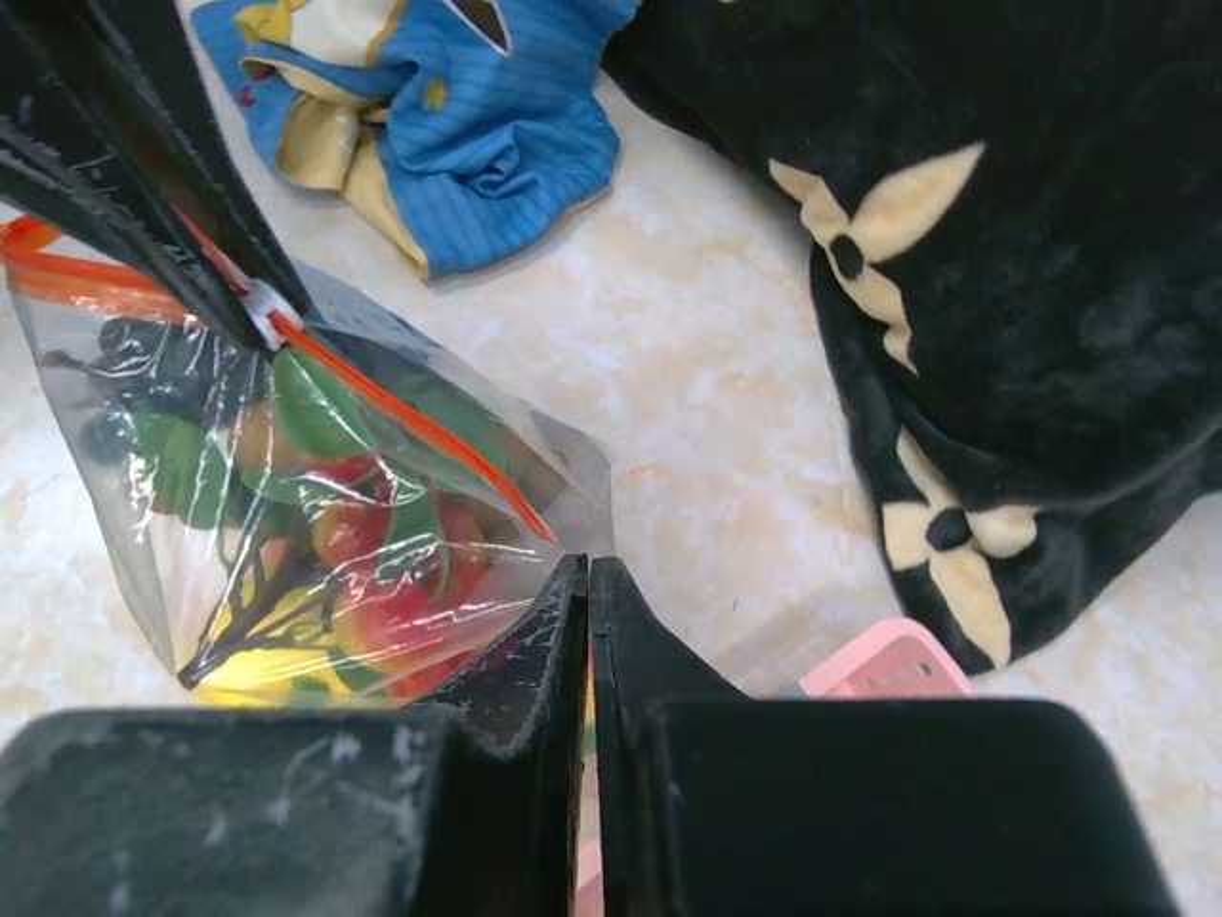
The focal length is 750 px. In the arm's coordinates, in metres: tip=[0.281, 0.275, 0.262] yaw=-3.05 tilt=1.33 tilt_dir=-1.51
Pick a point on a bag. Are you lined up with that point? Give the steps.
Bag: pixel (325, 535)
Spot straight below the gripper: (518, 723)
Offset right in the picture ~ -0.061 m
Offset up in the picture ~ 0.018 m
Picture right, in the arm's axes = (cos(yaw), sin(yaw)) = (cos(-3.05), sin(-3.05)) = (-0.996, -0.091)
Picture up, in the arm's axes = (-sin(yaw), cos(yaw)) = (0.091, -0.996)
Move = offset right * picture right + offset up * picture up = -0.061 * (-0.996, -0.091) + 0.018 * (0.091, -0.996) = (0.062, -0.012) m
Goal = tip + move = (0.281, 0.275) + (0.062, -0.012) = (0.343, 0.263) m
Length of the move = sqrt(0.062**2 + (-0.012)**2) = 0.063 m
Lined up (within 0.02 m)? 0.063 >= 0.02, so no
